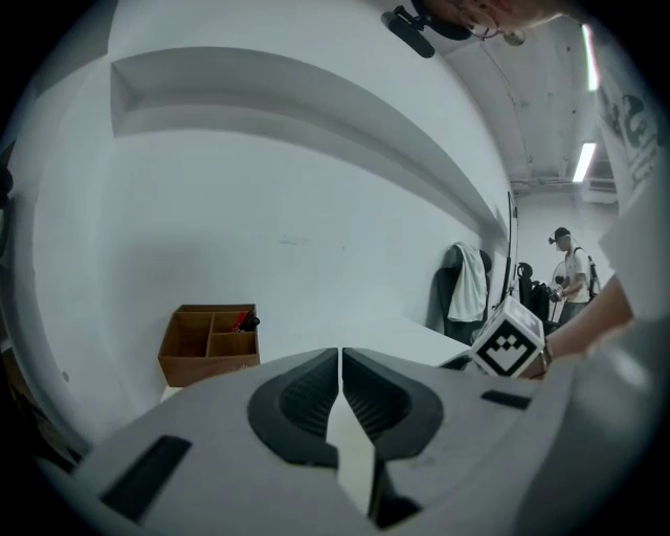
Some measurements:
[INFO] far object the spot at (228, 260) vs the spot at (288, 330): The spot at (288, 330).
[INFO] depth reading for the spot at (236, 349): 0.276 metres.
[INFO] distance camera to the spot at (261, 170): 0.358 metres.
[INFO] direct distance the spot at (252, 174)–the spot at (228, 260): 0.232 metres.
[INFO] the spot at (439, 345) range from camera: 0.456 metres.
